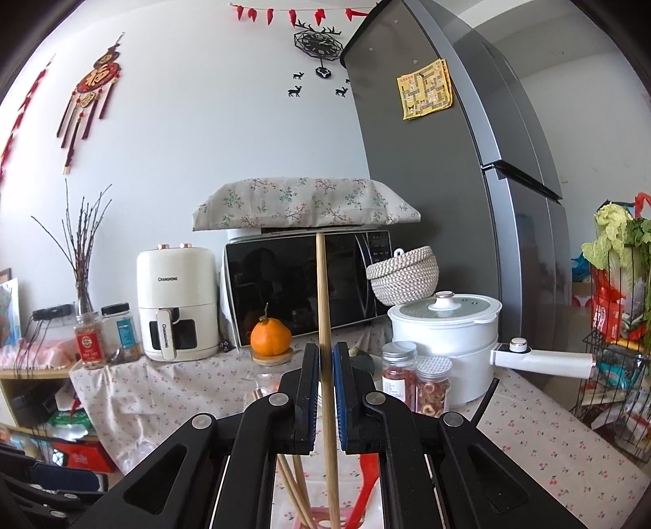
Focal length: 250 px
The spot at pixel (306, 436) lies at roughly seven centimetres from the camera.
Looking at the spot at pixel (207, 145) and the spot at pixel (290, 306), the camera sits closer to the spot at pixel (290, 306).
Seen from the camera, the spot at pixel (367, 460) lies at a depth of fifteen centimetres.
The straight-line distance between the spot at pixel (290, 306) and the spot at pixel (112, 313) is forty-nine centimetres.
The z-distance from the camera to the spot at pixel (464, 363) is thirty-six centimetres.
